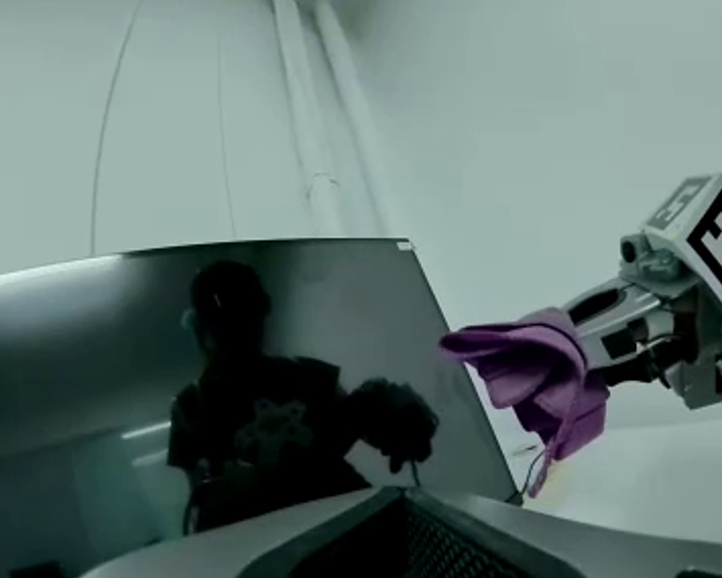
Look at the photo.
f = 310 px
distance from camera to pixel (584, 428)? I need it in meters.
0.187 meters
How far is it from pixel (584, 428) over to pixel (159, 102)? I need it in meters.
1.094 meters
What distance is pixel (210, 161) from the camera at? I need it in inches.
29.7 inches
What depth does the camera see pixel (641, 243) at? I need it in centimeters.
19.2 centimeters
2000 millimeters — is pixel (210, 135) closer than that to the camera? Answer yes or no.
yes
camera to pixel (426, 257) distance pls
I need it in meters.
1.035 meters
